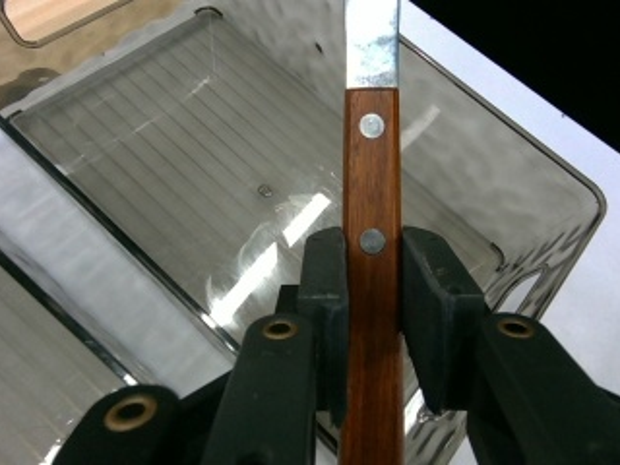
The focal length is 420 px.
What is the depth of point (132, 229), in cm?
21.7
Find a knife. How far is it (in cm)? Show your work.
Pixel: (372, 227)
Opposite edges: (345, 232), (400, 232)
Size in pixels = 400 - 345 = 55 px
True size ~ 1.2 cm
Depth = focal length * true size / size in pixels = 420 * 1.2 / 55 = 9.2 cm
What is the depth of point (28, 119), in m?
0.230
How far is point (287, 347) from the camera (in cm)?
6.2
